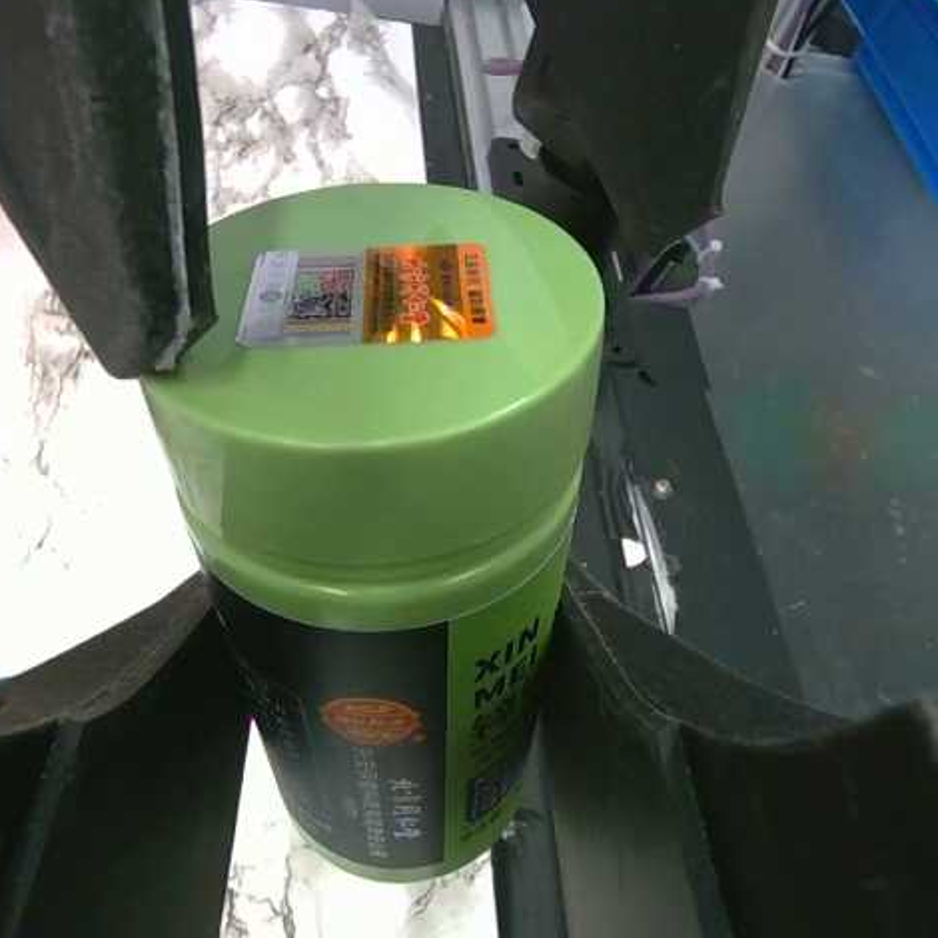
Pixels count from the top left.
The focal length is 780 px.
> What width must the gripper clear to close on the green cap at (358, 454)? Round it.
4 cm.
